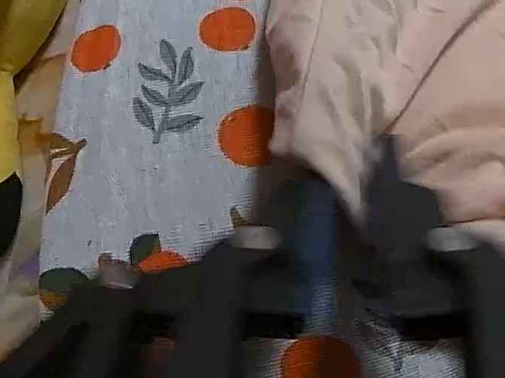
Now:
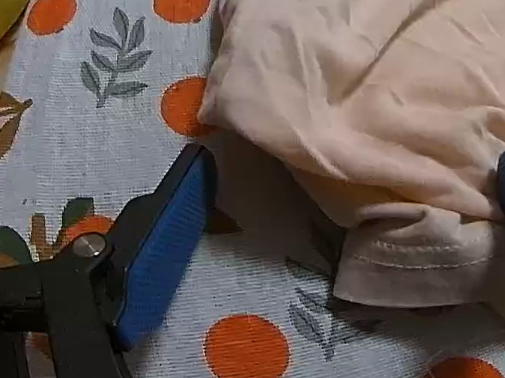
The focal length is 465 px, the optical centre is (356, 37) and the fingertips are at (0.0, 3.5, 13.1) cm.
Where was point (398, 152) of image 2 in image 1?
[457, 172]
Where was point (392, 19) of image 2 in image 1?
[437, 40]
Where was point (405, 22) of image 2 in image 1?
[450, 40]
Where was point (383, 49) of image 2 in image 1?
[431, 70]
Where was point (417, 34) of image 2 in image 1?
[463, 49]
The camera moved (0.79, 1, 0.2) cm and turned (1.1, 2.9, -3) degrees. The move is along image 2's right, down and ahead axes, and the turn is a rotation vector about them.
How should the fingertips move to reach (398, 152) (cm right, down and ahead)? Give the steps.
Same point in image 1: (457, 172)
Lens distortion: too large to triangulate
Depth by eye ≈ 11.0 cm
Right of the camera = (x − centre x) × depth / focal length = (398 − 356) × 11.0 / 465 = 1.0 cm
Down from the camera = (y − centre y) × depth / focal length = (152 − 37) × 11.0 / 465 = 2.7 cm
Offset = (right, down, depth) − fingertips = (1.0, 2.7, 11.0) − (0.0, 3.5, 13.1) = (1.0, -0.8, -2.1) cm
Between the fingers? maybe
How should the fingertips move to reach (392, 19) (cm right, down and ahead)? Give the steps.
Same point in image 1: (437, 40)
Lens distortion: small
Without the rotation = (437, 40) rotated by (-1.1, -2.9, 3) degrees = (412, 52)
Parallax in y = 52 − 19 = 33 px
Pixels from centre = 52 − 37 = 15 px
Depth = (focal length × move down − pixels from centre × move ahead) / parallax = (465 × 1 − 15 × 0.2) / 33 = (465 − 3) / 33 = 462 / 33 = 14.0 cm
Right of the camera = (x − centre x) × depth / focal length = (392 − 356) × 14.0 / 465 = 1.1 cm
Down from the camera = (y − centre y) × depth / focal length = (19 − 37) × 14.0 / 465 = -0.5 cm
Offset = (right, down, depth) − fingertips = (1.1, -0.5, 14.0) − (0.0, 3.5, 13.1) = (1.1, -4.0, 0.9) cm
Between the fingers? no
